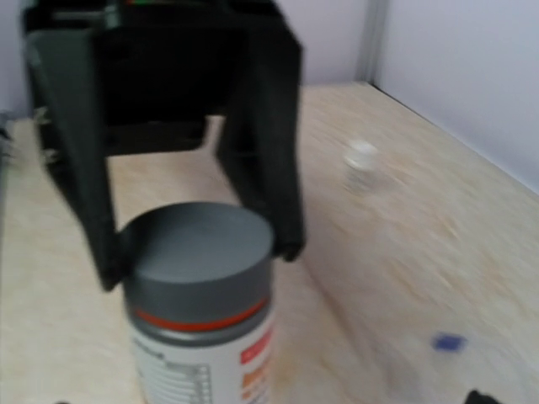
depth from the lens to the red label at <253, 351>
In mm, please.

135

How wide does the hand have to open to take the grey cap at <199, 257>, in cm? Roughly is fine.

4

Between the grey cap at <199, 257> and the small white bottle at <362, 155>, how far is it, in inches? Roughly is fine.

16

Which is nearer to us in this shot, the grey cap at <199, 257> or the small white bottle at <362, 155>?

grey cap

